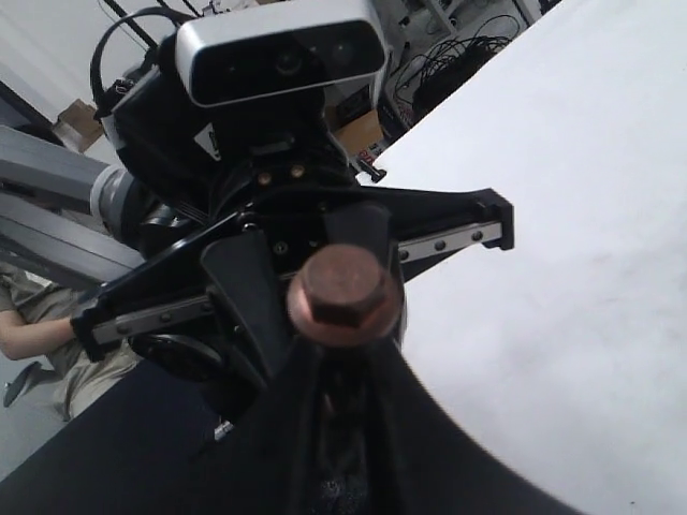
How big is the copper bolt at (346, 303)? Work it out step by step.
Actual size ≈ 2.0 cm
Edges: (305, 262), (380, 337)
Apparent size = √((380 − 305)² + (337 − 262)²) = 106 px
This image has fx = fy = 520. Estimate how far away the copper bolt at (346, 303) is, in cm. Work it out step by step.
Distance = focal length × actual size / apparent size = 520 × 2.0 / 106 = 9.8 cm
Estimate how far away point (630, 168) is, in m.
0.42
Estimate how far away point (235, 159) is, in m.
0.21
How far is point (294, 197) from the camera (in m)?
0.18
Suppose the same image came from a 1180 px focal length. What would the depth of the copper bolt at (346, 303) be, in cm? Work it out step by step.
Distance = focal length × actual size / apparent size = 1180 × 2.0 / 106 = 22.3 cm
